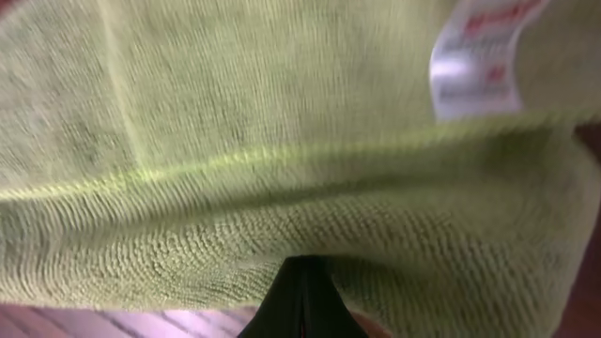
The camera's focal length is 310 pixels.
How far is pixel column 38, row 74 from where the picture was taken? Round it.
Looks like 11 cm.
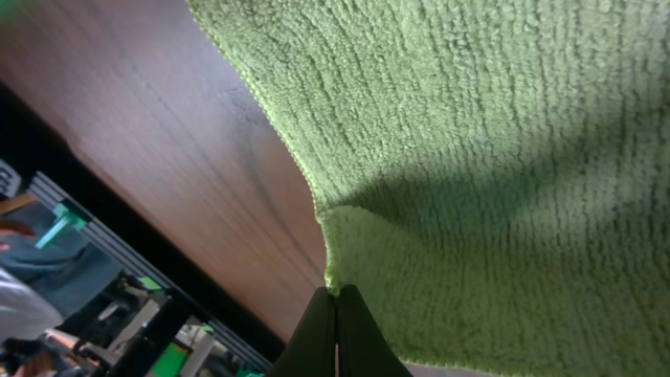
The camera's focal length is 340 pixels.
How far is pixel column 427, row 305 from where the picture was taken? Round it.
Looks like 12 cm.
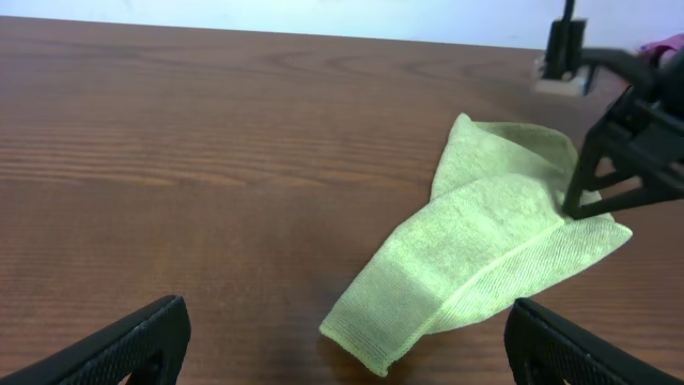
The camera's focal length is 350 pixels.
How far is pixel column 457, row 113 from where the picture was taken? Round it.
Looks like 44 cm.
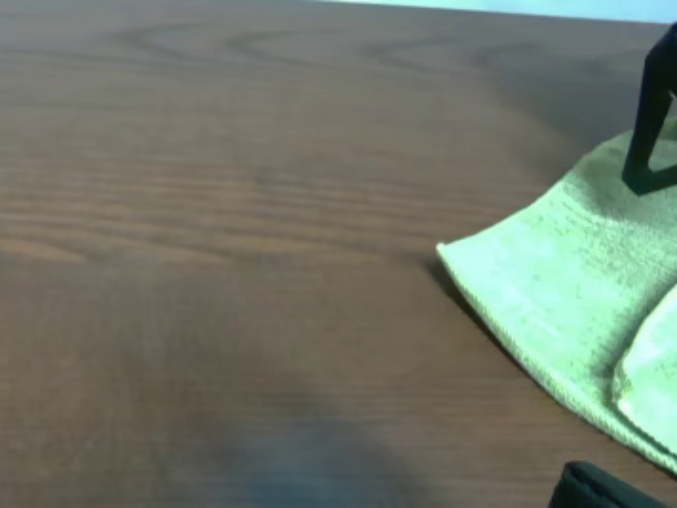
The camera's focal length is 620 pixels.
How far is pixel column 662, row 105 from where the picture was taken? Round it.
Looks like 31 cm.
